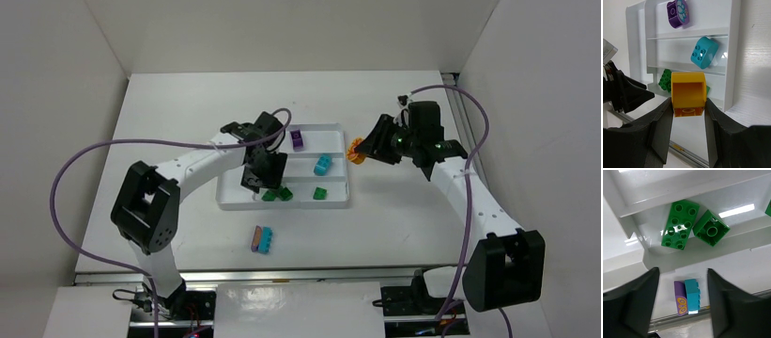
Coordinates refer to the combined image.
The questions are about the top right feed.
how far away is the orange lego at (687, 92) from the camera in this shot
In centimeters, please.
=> 13 centimeters
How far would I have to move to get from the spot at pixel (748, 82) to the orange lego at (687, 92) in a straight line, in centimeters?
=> 18 centimeters
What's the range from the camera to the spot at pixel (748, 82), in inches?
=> 11 inches
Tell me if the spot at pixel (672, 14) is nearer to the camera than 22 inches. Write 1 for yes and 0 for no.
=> 1
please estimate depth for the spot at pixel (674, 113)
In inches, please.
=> 6 inches
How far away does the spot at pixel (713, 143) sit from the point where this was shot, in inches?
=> 3 inches
